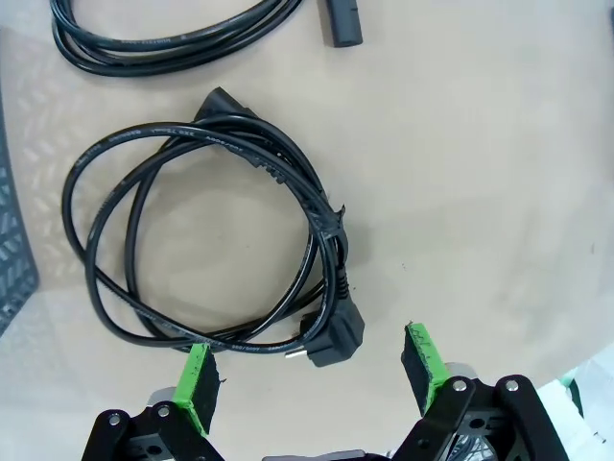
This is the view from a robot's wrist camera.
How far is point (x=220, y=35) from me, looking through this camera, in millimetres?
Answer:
The distance from the camera to point (x=220, y=35) is 153 mm.
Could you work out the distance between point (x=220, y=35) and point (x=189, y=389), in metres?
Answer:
A string stretched from point (x=220, y=35) to point (x=189, y=389) would measure 0.160 m.
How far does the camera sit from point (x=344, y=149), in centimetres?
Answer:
The depth of point (x=344, y=149) is 20.0 cm.
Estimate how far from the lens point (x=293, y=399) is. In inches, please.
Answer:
The depth of point (x=293, y=399) is 10.3 in.
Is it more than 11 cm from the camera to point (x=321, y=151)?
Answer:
yes
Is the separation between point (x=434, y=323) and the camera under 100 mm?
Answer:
no
